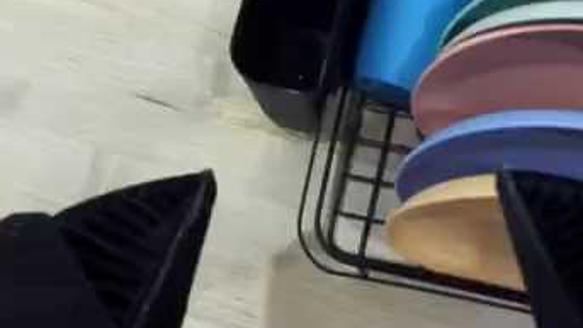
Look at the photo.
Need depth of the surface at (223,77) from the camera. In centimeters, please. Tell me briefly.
In camera coordinates, the surface at (223,77) has a depth of 46.7 centimetres.
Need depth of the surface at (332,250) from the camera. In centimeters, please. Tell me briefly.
In camera coordinates, the surface at (332,250) has a depth of 42.7 centimetres.
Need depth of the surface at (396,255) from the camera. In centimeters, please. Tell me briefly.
In camera coordinates, the surface at (396,255) has a depth of 43.2 centimetres.
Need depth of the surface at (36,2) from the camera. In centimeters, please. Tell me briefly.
In camera coordinates, the surface at (36,2) has a depth of 48.6 centimetres.
